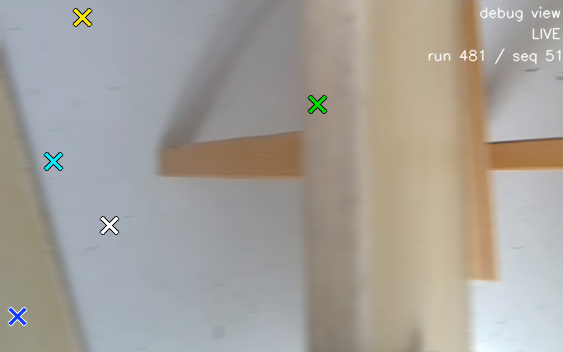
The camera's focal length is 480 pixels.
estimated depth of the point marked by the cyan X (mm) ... 373
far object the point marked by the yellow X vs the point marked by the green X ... point marked by the yellow X
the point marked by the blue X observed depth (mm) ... 372
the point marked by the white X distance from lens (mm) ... 376
